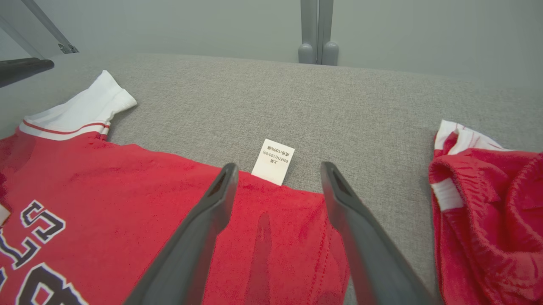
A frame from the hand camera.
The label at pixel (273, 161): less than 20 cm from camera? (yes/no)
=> yes
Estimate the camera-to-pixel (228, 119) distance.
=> 21.6 cm
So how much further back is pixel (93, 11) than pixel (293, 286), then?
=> 50.7 cm
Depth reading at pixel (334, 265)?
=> 12.7 cm
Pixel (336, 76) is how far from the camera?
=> 24.9 cm
